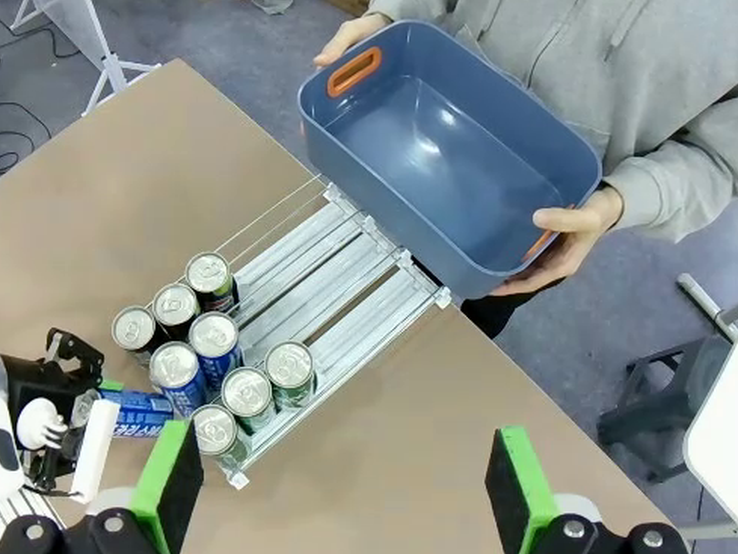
Can you tell me which is farther away, point (278,12) or point (33,355)?
A) point (278,12)
B) point (33,355)

A

Could you check which is nearer to the camera, point (213,21) or point (699,204)?
A) point (213,21)
B) point (699,204)

B

Checking: how far is point (645,148) from my camera right now?
A) 22.7 inches
B) 14.5 inches

A

Can you tell how far point (147,36) is from the camera?
A) 24.5 inches
B) 83.5 inches
C) 45.2 inches
D) 154.1 inches

B

What's the depth to point (6,381)?
A) 12.7 inches
B) 5.5 inches
C) 8.4 inches
D) 19.3 inches

A

What is the Euclidean distance between point (147,36) and point (645,148)?
A) 87.5 inches
B) 45.7 inches

A

